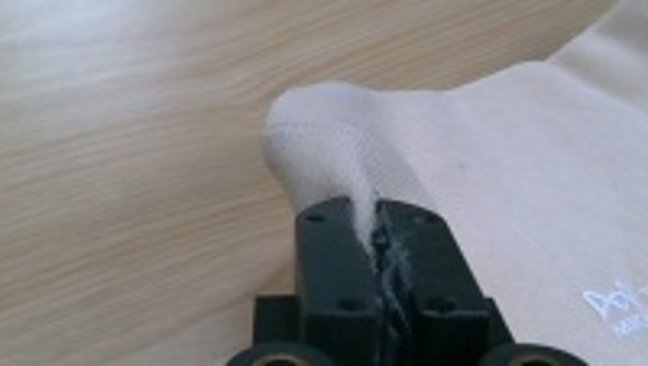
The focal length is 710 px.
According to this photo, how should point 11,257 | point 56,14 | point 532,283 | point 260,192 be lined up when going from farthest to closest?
point 56,14
point 260,192
point 11,257
point 532,283

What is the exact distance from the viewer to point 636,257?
0.128 meters

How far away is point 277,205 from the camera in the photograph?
16.8 cm

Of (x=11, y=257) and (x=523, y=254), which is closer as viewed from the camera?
(x=523, y=254)

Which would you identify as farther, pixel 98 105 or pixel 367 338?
pixel 98 105

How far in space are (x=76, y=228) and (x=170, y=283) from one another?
0.085 feet

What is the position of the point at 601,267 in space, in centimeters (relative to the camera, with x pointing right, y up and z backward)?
(4.9, -1.5, -12.5)

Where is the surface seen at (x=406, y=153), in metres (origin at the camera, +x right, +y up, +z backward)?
(0.016, 0.005, -0.139)

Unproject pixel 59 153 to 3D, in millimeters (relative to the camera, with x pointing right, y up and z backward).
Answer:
(-64, 7, -169)

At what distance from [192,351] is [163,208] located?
37mm

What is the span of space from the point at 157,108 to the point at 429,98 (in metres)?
0.071

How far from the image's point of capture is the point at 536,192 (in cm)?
13.9

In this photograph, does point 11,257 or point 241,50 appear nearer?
point 11,257

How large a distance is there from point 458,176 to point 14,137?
0.107 metres

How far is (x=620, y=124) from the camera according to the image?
159 millimetres

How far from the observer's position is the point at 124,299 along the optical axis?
5.76 inches

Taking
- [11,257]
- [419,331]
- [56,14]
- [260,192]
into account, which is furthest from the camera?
[56,14]

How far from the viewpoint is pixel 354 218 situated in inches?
4.12

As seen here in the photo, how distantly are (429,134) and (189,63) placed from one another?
0.079 meters

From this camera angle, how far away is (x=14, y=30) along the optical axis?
194 millimetres

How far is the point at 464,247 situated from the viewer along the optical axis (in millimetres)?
124

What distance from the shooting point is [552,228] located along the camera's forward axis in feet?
0.430

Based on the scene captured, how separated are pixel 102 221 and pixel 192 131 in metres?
0.035
